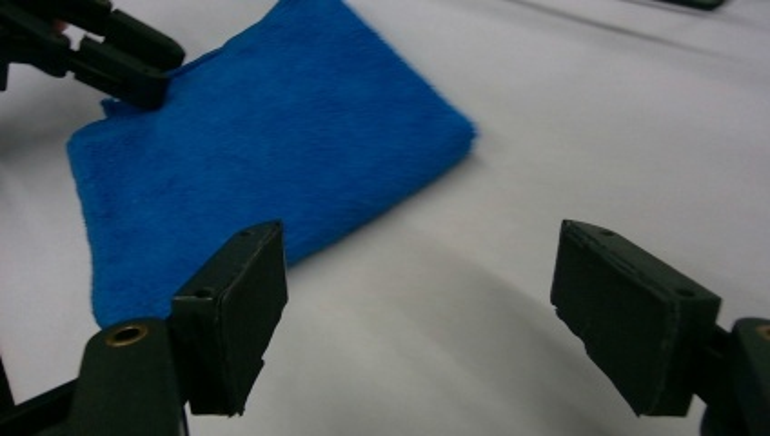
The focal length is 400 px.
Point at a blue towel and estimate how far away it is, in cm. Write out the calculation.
Location: (300, 131)
Endpoints: (91, 246), (406, 64)
Span in the image = sqrt((406 - 91)**2 + (246 - 64)**2) = 364 px
True span ~ 17.7 cm
Distance from the camera = focal length * true span / span in the image = 400 * 17.7 / 364 = 19.5 cm
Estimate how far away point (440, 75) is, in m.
0.195
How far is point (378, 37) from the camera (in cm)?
21.9
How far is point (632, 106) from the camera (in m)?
0.158
